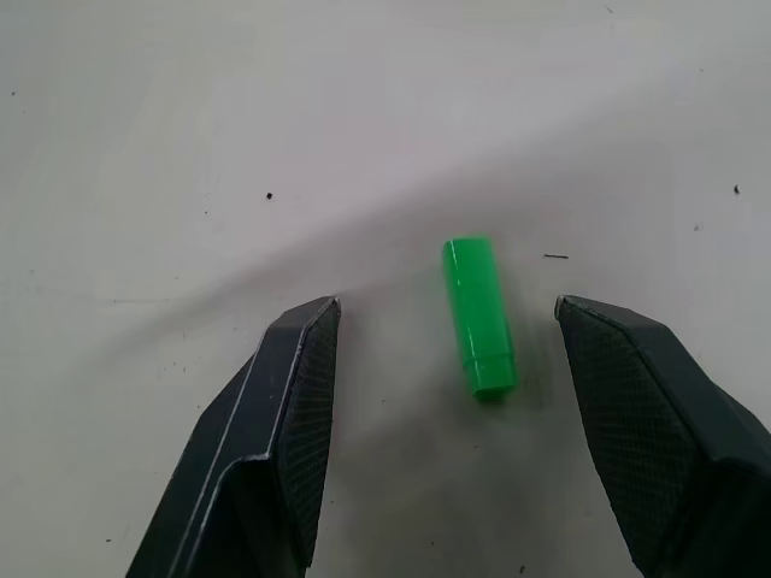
The picture puts the cap at a depth of 99 mm.
To grasp the cap, the gripper must open about 11 mm.
Based on the photo, the length of the cap is estimated at 36 mm.
